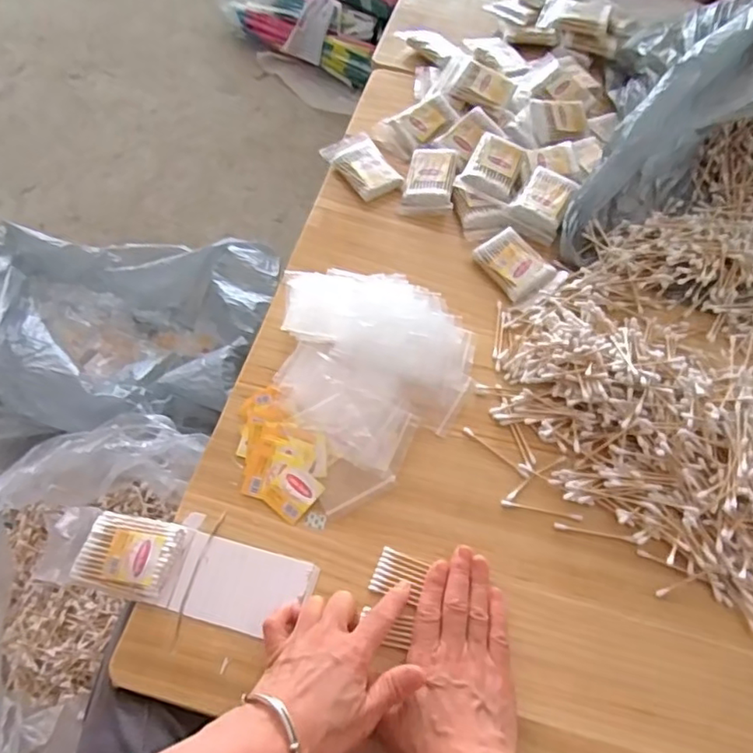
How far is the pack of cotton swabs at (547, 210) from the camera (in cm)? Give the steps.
Endpoints: (555, 172), (524, 237)
Physical span ≈ 7.8 cm
Apparent span = sqrt((555 - 524)^2 + (237 - 172)^2) = 72 px
Focal length ≈ 600 px
Depth = focal length * physical span / apparent span = 600 * 7.8 / 72 = 65.0 cm
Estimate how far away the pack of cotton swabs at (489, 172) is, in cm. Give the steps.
Endpoints: (502, 137), (480, 196)
Physical span ≈ 6.9 cm
Apparent span = sqrt((502 - 480)^2 + (196 - 137)^2) = 63 px
Depth = focal length * physical span / apparent span = 600 * 6.9 / 63 = 65.7 cm
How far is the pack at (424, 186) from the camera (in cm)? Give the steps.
Endpoints: (427, 148), (427, 214)
Physical span ≈ 7.3 cm
Apparent span = 214 - 148 = 66 px
Depth = focal length * physical span / apparent span = 600 * 7.3 / 66 = 66.4 cm
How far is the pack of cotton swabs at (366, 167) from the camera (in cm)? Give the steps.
Endpoints: (339, 140), (384, 195)
Physical span ≈ 8.1 cm
Apparent span = sqrt((384 - 339)^2 + (195 - 140)^2) = 71 px
Depth = focal length * physical span / apparent span = 600 * 8.1 / 71 = 68.5 cm
